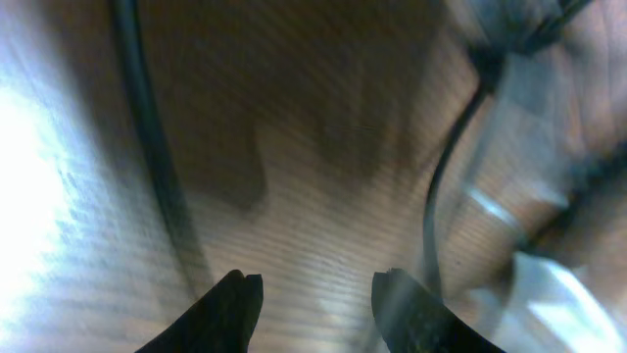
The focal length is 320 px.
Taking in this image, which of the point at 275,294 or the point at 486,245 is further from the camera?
the point at 486,245

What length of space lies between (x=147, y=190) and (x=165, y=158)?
0.038ft

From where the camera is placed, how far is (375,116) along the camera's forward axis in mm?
118

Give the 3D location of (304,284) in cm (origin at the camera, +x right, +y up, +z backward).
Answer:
(-0.5, -4.9, -14.6)

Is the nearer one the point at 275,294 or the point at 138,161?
the point at 138,161

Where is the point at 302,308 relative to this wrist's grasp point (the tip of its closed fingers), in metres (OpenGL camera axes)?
(-0.006, -0.030, -0.058)

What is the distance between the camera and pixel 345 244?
146 mm

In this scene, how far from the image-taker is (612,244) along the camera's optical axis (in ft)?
0.984

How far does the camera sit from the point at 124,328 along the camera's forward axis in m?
0.113

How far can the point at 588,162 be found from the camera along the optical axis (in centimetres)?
22.8

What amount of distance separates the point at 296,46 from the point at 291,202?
0.180ft

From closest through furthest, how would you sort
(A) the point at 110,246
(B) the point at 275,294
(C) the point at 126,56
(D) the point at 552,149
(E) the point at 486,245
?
(C) the point at 126,56 < (A) the point at 110,246 < (B) the point at 275,294 < (D) the point at 552,149 < (E) the point at 486,245

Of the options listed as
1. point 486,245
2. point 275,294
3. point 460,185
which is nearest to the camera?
point 275,294

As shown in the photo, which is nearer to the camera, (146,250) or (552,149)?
(146,250)

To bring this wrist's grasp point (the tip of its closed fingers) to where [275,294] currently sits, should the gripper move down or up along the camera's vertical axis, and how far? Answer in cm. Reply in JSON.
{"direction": "down", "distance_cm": 1.8}

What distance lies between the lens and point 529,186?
203 millimetres

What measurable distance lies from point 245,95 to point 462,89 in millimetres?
93

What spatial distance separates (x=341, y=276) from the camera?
0.156 m

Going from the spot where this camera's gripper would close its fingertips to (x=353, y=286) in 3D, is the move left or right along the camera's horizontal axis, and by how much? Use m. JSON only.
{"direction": "right", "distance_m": 0.020}

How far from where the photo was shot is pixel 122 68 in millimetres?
76

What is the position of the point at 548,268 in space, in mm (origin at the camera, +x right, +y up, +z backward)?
(183, -72, -248)

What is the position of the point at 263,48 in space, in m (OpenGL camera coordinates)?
(-0.015, 0.036, -0.089)

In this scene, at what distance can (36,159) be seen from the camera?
7.7 centimetres

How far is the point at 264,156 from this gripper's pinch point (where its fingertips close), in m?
0.045

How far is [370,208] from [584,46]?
137mm

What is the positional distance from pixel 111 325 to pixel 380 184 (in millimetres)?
113

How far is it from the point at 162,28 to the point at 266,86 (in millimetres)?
30
